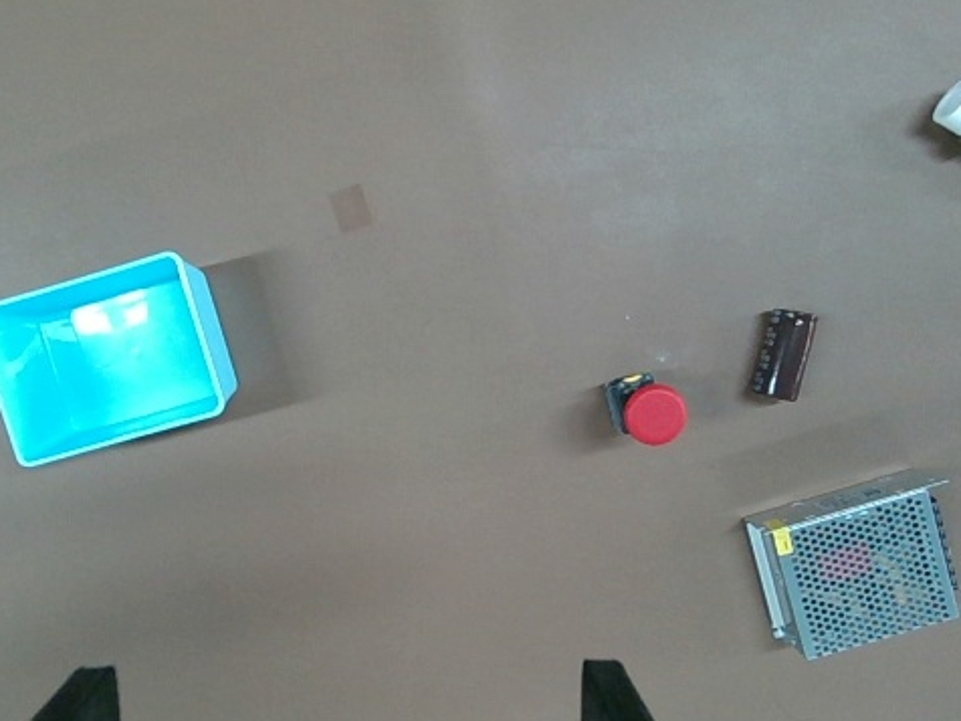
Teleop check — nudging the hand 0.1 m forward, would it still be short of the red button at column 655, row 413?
yes

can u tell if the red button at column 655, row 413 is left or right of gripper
right

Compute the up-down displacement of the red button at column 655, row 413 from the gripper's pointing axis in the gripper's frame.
0.017 m up

